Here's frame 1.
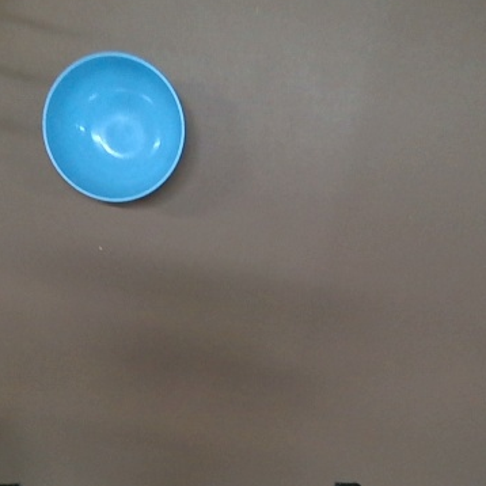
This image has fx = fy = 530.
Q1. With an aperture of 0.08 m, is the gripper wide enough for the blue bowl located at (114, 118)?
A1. no

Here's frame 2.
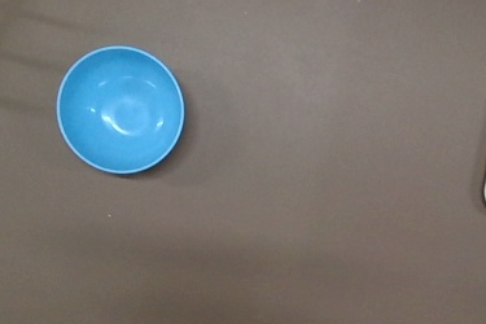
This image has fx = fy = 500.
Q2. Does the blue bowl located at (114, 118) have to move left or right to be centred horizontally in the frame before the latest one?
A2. right

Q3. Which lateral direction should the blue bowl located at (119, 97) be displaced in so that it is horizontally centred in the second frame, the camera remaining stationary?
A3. right

